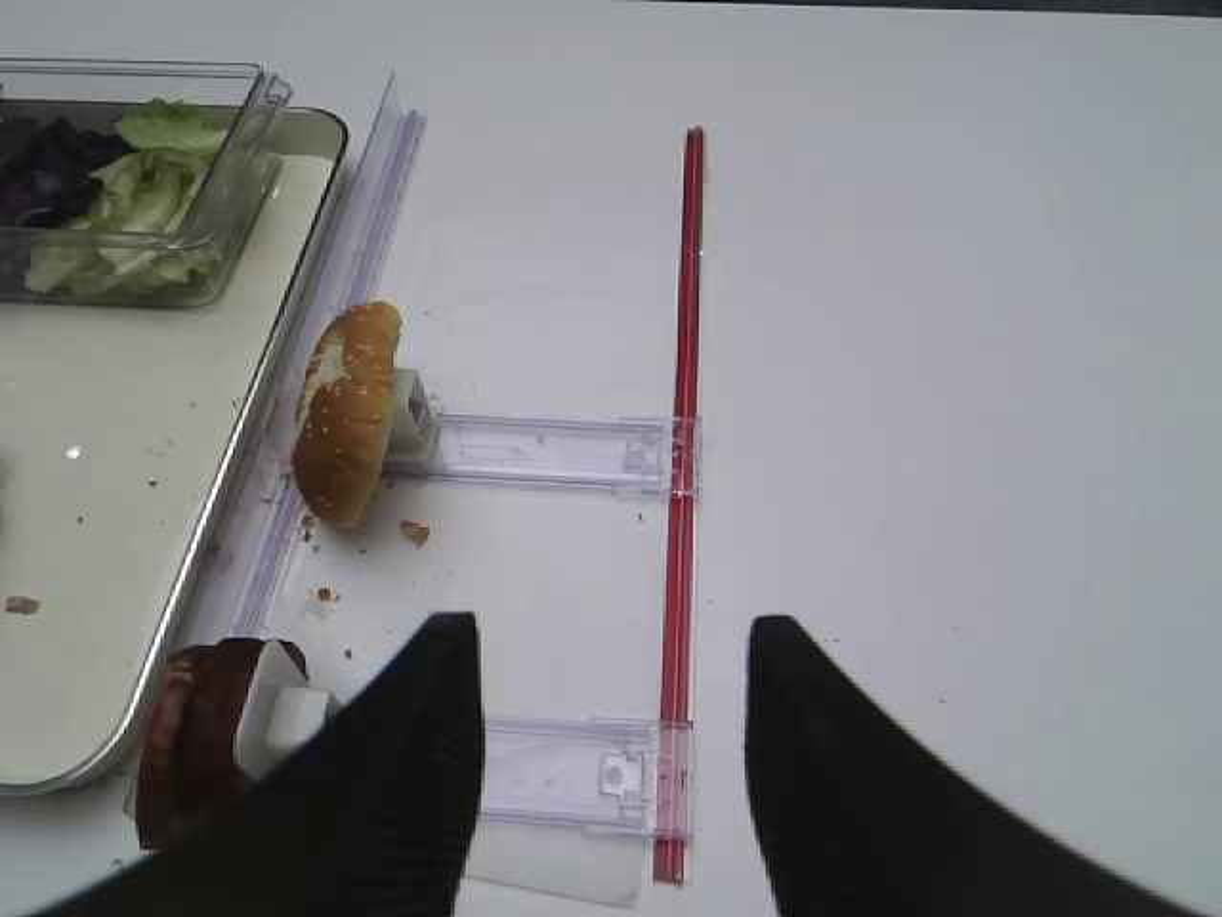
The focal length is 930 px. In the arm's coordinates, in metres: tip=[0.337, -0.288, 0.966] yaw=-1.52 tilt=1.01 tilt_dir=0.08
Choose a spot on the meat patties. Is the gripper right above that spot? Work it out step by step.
Meat patties: pixel (193, 736)
Spot straight below the gripper: below the image
Gap right in the image ≈ -0.133 m
Gap up in the image ≈ 0.048 m
Image right, in the arm's axes = (cos(yaw), sin(yaw)) = (cos(-1.52), sin(-1.52)) = (0.051, -0.999)
Image up, in the arm's axes = (-sin(yaw), cos(yaw)) = (0.999, 0.051)
Move = gap right * image right + gap up * image up = -0.133 * (0.051, -0.999) + 0.048 * (0.999, 0.051) = (0.041, 0.135) m
Goal = tip + move = (0.337, -0.288) + (0.041, 0.135) = (0.378, -0.153) m
Distance to move = sqrt(0.041^2 + 0.135^2) = 0.141 m
Lined up (within 0.02 m)? 0.141 >= 0.02, so no
